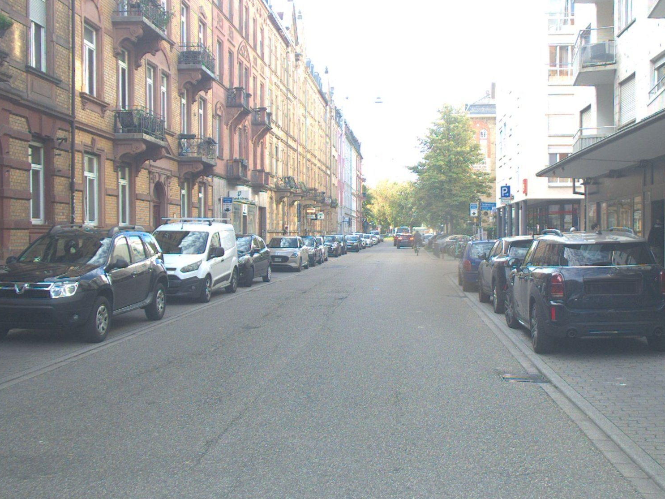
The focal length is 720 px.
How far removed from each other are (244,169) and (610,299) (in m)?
31.6

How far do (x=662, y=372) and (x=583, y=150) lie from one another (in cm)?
1311

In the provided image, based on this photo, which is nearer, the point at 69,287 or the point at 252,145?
the point at 69,287

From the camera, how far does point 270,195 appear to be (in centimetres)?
4914

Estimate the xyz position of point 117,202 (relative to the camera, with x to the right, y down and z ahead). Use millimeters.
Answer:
(-6926, -1457, 23667)

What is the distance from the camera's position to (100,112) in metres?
22.3

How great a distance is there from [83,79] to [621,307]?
680 inches

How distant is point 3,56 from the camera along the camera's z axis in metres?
16.9

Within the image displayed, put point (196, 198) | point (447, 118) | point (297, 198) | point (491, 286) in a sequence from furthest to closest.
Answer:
1. point (447, 118)
2. point (297, 198)
3. point (196, 198)
4. point (491, 286)

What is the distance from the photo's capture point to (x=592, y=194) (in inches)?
1072

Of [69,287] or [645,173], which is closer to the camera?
[69,287]

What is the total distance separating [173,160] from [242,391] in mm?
23150

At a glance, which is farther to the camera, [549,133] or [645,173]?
[549,133]

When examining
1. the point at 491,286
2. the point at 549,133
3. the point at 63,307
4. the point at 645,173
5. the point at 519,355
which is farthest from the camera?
the point at 549,133

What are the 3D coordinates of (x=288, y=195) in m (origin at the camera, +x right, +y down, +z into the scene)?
(-3.13, -3.66, 51.31)

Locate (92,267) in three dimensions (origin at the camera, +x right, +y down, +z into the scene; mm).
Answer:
(-3502, 250, 10694)

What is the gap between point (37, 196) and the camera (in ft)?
64.5

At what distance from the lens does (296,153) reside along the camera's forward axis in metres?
60.7

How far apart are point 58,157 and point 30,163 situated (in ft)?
5.10

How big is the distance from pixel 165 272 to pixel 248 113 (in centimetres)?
2684

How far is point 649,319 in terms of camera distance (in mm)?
8911

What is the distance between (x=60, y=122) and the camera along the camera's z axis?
19.7 m

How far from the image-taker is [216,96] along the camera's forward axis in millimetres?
35396
